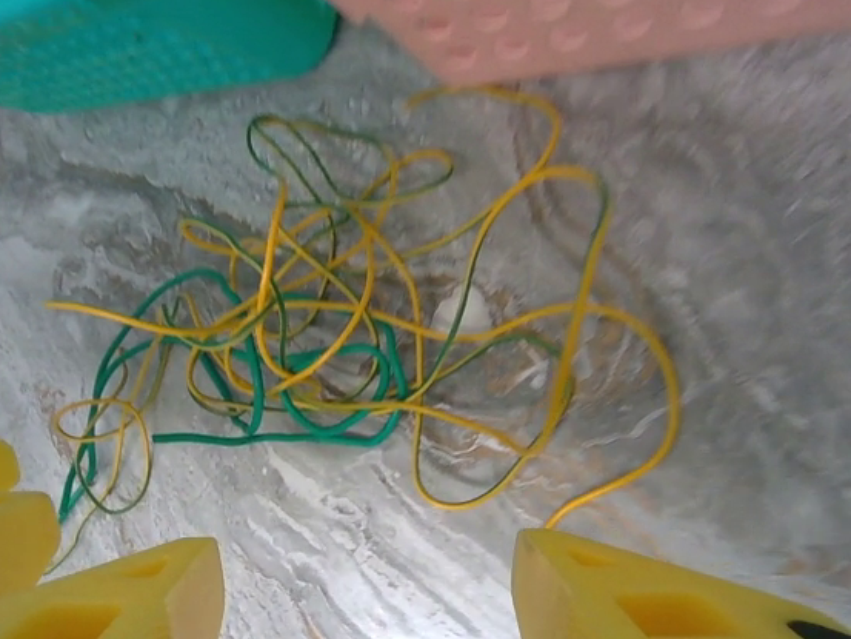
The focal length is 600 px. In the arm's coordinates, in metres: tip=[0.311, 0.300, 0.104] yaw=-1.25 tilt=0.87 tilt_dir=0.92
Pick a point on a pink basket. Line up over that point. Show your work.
Pink basket: at (479, 22)
Where the gripper would land: (535, 527)
Error right in the picture ≈ 0.012 m (as if seen from straight overhead; perspective puts the point's pixel left of the landing spot)
Error up in the picture ≈ 0.118 m
Picture right, in the arm's axes = (cos(yaw), sin(yaw)) = (cos(-1.25), sin(-1.25)) = (0.315, -0.949)
Picture up, in the arm's axes = (-sin(yaw), cos(yaw)) = (0.949, 0.315)
Move = error right × picture right + error up × picture up = 0.012 × (0.315, -0.949) + 0.118 × (0.949, 0.315) = (0.116, 0.026) m
New position = tip + move = (0.311, 0.300) + (0.116, 0.026) = (0.427, 0.326) m
Distance to move = √(0.116² + 0.026²) = 0.119 m
Lined up already (within 0.02 m)? 0.119 ≥ 0.02, so no
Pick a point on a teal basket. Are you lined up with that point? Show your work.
Teal basket: at (31, 37)
Where the gripper would land: (535, 527)
Error right in the picture ≈ -0.089 m
Error up in the picture ≈ 0.125 m
Picture right, in the arm's axes = (cos(yaw), sin(yaw)) = (cos(-1.25), sin(-1.25)) = (0.315, -0.949)
Picture up, in the arm's axes = (-sin(yaw), cos(yaw)) = (0.949, 0.315)
Move = error right × picture right + error up × picture up = -0.089 × (0.315, -0.949) + 0.125 × (0.949, 0.315) = (0.091, 0.124) m
New position = tip + move = (0.311, 0.300) + (0.091, 0.124) = (0.402, 0.424) m
Distance to move = √(0.091² + 0.124²) = 0.154 m
Lined up (within 0.02 m)? 0.154 ≥ 0.02, so no
